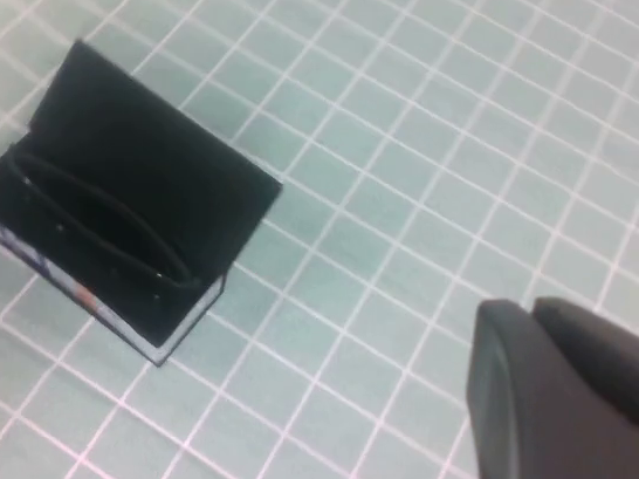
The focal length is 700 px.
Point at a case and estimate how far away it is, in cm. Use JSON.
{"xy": [165, 171], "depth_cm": 44.2}
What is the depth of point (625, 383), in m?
0.088
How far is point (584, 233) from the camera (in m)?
0.529
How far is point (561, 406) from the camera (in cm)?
7.7
